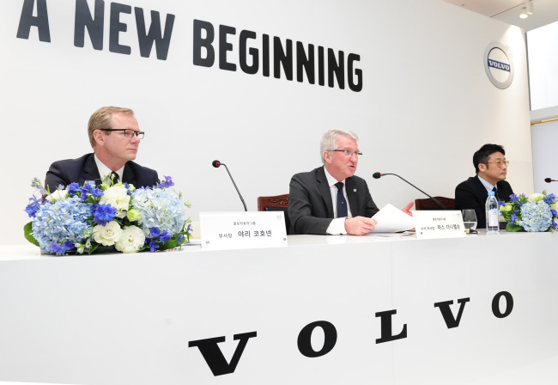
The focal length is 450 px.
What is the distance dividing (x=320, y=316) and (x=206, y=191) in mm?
2281

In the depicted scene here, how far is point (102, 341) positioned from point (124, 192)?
34 cm

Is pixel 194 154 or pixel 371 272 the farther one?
pixel 194 154

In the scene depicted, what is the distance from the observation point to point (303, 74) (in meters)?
3.96

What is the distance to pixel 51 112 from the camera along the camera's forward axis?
2.92 meters

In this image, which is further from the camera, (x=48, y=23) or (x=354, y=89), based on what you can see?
(x=354, y=89)

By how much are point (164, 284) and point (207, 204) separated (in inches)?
94.2

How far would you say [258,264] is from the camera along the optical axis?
121 cm

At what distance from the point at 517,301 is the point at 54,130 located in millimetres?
2804

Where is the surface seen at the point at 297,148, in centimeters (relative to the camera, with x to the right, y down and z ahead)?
(16, -39, 391)

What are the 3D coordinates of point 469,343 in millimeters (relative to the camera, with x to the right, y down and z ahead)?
(688, 545, 1622)

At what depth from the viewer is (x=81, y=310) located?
3.19ft

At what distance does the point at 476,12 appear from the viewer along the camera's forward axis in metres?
5.53

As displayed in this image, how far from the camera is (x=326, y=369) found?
129 centimetres

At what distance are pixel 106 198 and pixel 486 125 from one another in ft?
16.6

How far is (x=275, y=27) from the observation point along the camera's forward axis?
3.82m

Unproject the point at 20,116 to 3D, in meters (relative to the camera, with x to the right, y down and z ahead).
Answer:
(-1.63, -0.48, 2.83)

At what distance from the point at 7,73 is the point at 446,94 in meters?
4.12

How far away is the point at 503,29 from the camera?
5488 mm

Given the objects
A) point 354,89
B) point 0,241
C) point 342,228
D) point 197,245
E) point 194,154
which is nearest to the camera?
point 197,245

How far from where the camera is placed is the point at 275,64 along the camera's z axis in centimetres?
382

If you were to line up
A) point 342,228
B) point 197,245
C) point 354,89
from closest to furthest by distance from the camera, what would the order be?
point 197,245, point 342,228, point 354,89

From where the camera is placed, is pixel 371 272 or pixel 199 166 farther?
pixel 199 166
